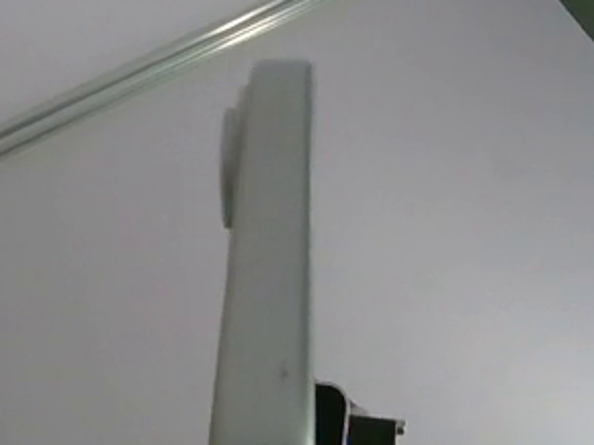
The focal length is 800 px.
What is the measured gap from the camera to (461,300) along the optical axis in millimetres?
881

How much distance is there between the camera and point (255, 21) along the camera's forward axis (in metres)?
1.017

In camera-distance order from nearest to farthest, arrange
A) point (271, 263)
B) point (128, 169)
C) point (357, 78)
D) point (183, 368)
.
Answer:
point (271, 263), point (183, 368), point (128, 169), point (357, 78)

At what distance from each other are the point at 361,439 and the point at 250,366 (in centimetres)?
19.0

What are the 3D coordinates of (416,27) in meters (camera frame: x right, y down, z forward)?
(0.151, -0.248, 1.034)

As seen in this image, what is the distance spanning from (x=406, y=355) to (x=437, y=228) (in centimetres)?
15.5

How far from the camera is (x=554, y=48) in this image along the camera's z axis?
1.024 metres

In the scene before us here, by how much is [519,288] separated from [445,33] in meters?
0.346

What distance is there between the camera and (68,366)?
0.843m

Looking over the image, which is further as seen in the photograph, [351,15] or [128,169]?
[351,15]

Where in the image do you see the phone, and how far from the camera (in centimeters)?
[263,316], 7.7 centimeters

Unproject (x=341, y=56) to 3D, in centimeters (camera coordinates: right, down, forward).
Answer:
(5.4, -20.8, 101.6)

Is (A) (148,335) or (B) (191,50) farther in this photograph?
(B) (191,50)

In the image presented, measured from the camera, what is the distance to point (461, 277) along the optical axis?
892mm

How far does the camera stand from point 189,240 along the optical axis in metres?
0.907

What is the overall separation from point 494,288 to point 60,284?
48.0cm

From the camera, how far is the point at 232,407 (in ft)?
0.234

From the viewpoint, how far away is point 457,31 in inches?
40.67
